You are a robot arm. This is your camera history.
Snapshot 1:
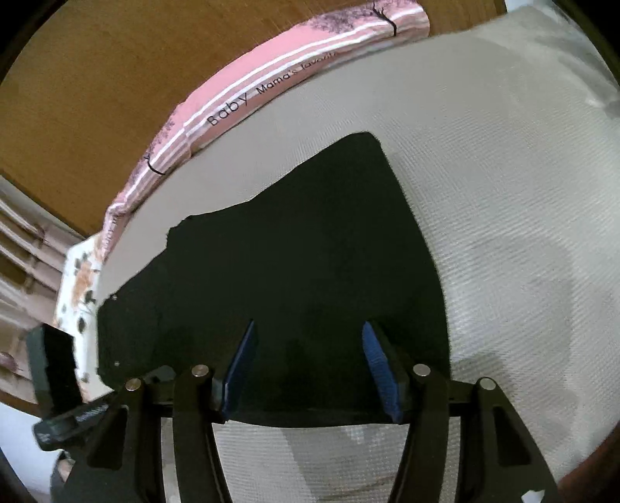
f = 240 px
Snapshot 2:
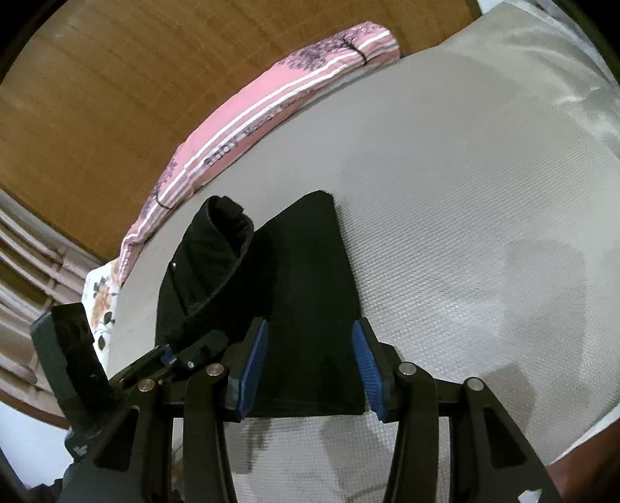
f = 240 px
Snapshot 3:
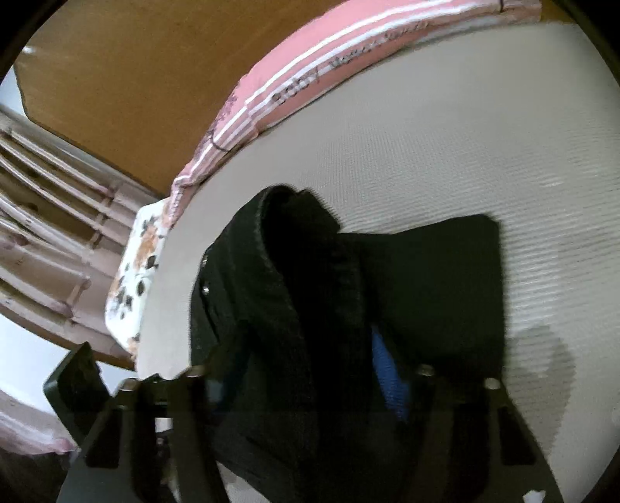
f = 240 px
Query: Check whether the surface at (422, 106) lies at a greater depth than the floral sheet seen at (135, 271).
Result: no
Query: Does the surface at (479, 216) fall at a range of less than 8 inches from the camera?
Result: yes
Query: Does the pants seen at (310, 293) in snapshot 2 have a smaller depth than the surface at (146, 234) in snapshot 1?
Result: yes
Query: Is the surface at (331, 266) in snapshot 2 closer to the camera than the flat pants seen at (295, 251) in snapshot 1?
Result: no
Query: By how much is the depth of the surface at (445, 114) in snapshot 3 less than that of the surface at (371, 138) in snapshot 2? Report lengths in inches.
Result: 4.8 inches
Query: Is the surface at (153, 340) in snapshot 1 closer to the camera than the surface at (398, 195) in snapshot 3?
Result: no
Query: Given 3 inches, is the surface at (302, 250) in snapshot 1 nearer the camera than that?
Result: no
